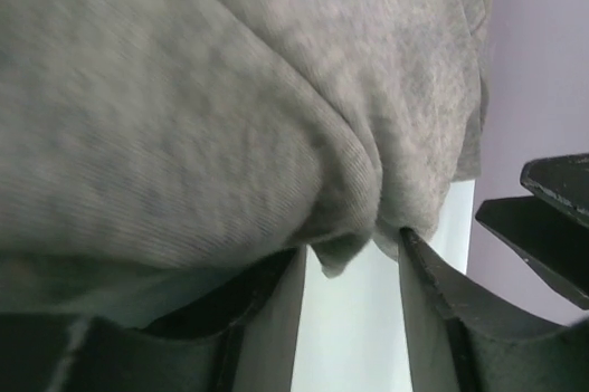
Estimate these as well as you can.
Input: What's the sideways correction so the jaws line up with the grey cloth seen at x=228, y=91? Reply in plain English.
Output: 19 mm to the left, approximately.
